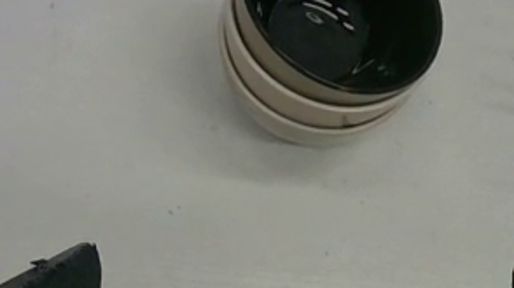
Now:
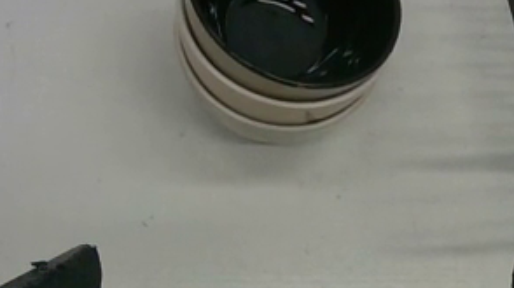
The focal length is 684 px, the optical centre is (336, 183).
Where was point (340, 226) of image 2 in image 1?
[361, 231]
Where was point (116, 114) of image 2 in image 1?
[152, 102]
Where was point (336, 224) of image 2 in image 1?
[358, 229]
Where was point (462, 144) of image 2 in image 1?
[486, 161]
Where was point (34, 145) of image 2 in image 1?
[69, 126]
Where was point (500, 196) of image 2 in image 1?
out of view
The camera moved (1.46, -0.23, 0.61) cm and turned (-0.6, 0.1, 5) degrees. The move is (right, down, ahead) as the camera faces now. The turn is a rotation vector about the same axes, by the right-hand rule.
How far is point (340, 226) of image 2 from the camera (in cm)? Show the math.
In image 1: (361, 231)
Lens distortion: small
With the camera's turn undone = (361, 231) rotated by (0.6, -0.1, -5) degrees = (364, 222)
Shift in x = 364 − 340 = 24 px
Pixels from centre = 364 − 336 = 28 px
Depth = (focal length × move right − pixels from centre × move ahead) / shift = (684 × 1.46 − 28 × 0.61) / 24 = (998.64 − 17.08) / 24 = 981.56 / 24 = 40.9 cm
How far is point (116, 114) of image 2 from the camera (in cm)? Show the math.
In image 1: (152, 102)
Lens distortion: small
With the camera's turn undone = (152, 102) rotated by (0.6, -0.1, -5) degrees = (144, 111)
Shift in x = 144 − 116 = 28 px
Pixels from centre = 144 − 336 = -192 px
Depth = (focal length × move right − pixels from centre × move ahead) / shift = (684 × 1.46 − (-192) × 0.61) / 28 = (998.64 − (-117.12)) / 28 = 1115.76 / 28 = 39.8 cm
